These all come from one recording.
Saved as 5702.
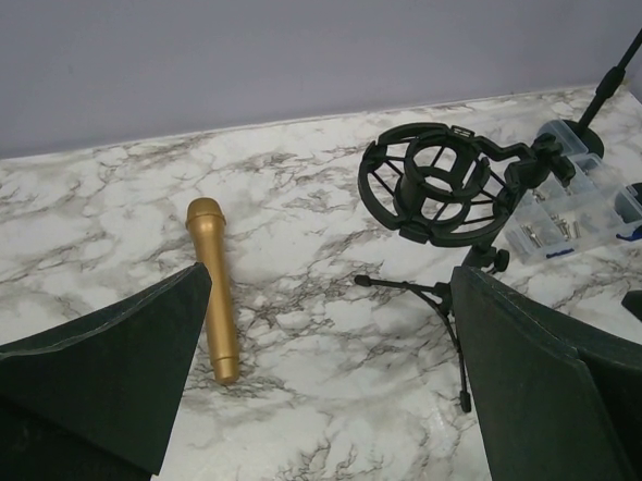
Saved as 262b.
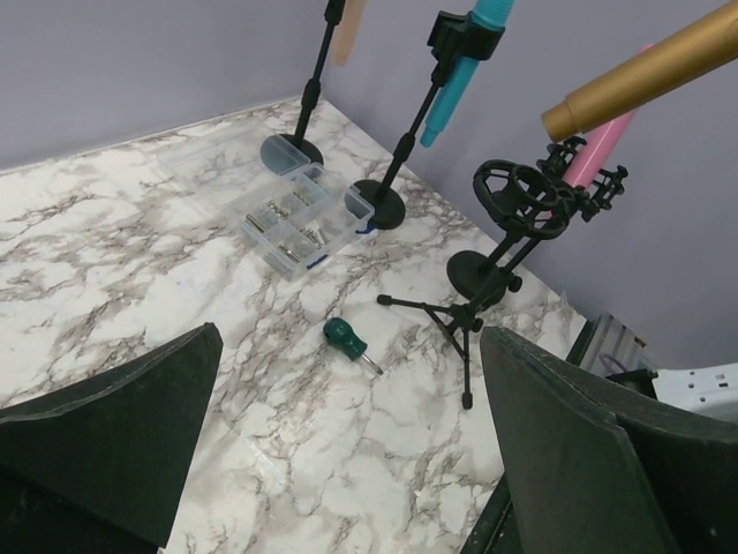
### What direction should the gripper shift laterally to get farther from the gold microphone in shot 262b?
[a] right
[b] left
b

